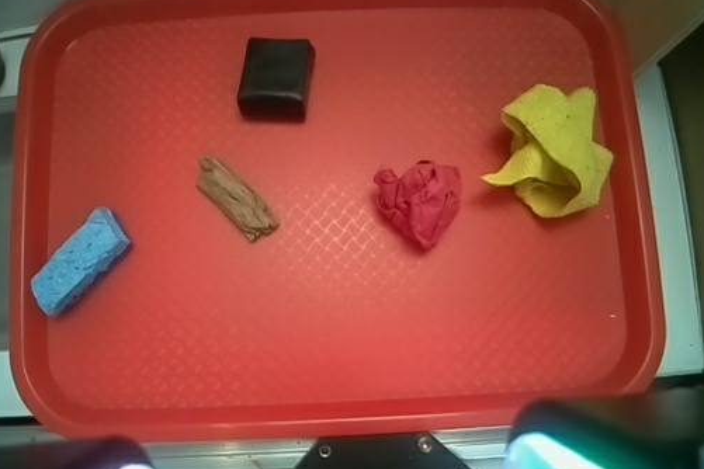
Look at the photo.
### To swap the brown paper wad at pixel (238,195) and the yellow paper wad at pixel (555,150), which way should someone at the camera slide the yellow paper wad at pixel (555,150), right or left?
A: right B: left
B

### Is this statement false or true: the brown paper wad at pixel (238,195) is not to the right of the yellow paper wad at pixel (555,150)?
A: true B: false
A

